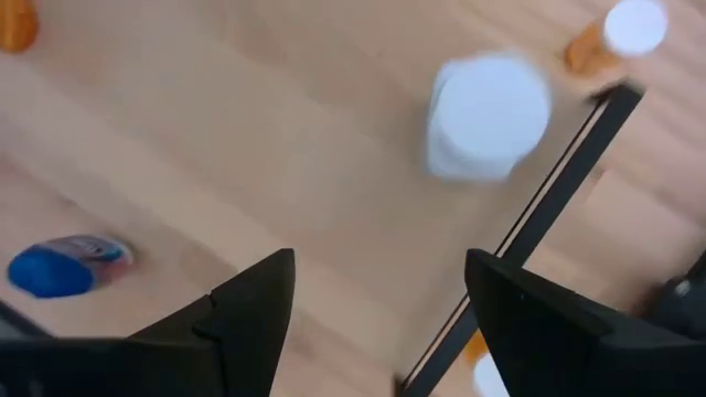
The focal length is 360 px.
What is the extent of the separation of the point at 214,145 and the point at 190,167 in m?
0.021

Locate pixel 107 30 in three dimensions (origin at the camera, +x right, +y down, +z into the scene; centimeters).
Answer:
(-15.2, -10.8, 22.4)

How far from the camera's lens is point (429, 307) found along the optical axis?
214 mm

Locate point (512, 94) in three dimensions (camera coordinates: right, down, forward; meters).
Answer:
(0.058, -0.038, 0.127)

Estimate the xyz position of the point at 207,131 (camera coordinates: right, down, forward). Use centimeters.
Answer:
(-8.7, -4.3, 22.2)

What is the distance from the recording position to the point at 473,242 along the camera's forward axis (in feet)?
0.688

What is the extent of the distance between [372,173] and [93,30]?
0.652 ft

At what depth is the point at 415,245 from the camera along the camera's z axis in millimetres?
213

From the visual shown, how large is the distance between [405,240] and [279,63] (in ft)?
0.426

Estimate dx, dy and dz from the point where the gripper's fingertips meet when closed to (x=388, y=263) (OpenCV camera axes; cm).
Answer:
(1.3, 1.8, 10.6)

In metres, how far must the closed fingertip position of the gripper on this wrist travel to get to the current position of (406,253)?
0.108

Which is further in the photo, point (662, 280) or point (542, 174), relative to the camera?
point (662, 280)

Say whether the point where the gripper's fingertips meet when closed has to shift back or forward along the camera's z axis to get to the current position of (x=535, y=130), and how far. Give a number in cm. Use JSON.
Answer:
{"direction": "forward", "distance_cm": 1.8}

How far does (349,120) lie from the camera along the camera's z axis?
0.697ft

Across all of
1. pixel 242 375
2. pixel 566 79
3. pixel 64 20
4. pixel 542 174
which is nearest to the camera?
pixel 242 375

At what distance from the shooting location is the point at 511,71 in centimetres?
12.6

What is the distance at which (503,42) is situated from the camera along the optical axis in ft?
1.122

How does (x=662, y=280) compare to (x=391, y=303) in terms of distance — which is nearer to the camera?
(x=391, y=303)

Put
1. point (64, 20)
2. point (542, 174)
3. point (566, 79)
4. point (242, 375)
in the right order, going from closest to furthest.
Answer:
1. point (242, 375)
2. point (542, 174)
3. point (64, 20)
4. point (566, 79)

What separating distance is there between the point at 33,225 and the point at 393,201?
430mm

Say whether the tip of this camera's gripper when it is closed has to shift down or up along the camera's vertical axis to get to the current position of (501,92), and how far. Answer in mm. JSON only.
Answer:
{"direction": "up", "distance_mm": 57}

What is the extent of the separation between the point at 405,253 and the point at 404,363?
0.224 feet

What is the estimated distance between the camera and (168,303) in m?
0.392

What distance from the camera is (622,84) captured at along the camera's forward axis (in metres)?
0.168

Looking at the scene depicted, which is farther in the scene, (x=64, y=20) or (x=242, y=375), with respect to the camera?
(x=64, y=20)

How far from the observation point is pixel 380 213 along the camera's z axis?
214 millimetres
